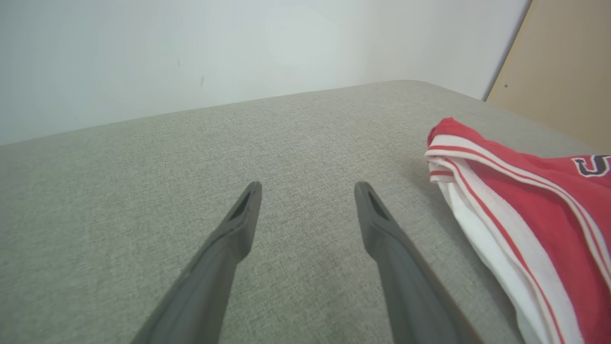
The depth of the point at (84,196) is 15.9 cm.
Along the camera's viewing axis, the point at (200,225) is 14.7 cm out.
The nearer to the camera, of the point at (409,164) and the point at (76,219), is the point at (76,219).
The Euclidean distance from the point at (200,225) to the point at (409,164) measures 18.4 cm.
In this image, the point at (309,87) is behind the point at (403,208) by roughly 39.6 cm.
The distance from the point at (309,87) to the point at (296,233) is 50.0 cm.
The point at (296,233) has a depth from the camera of 14.8 cm.
